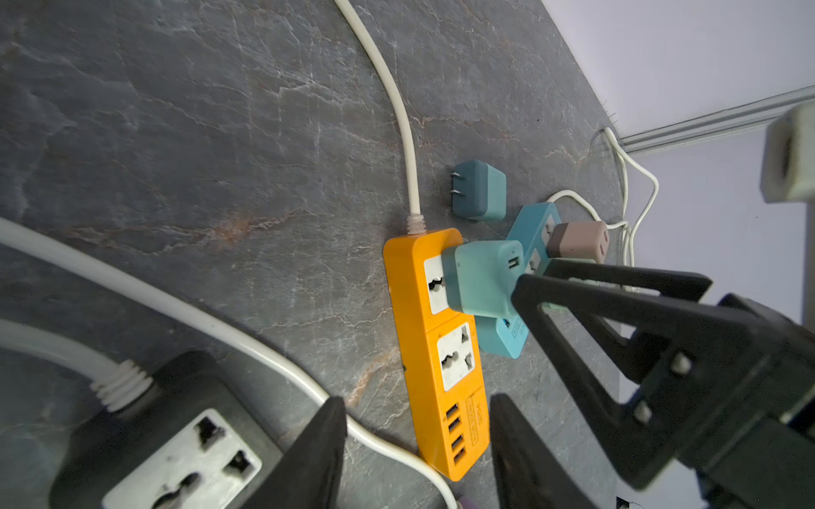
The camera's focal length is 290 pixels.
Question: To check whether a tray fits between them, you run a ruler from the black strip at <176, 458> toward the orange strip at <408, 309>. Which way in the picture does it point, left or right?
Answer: right

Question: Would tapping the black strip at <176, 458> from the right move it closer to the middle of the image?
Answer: no

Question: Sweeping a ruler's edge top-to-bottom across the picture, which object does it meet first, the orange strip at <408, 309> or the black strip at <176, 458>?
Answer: the orange strip

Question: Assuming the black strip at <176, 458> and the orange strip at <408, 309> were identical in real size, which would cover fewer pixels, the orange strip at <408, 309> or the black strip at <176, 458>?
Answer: the orange strip

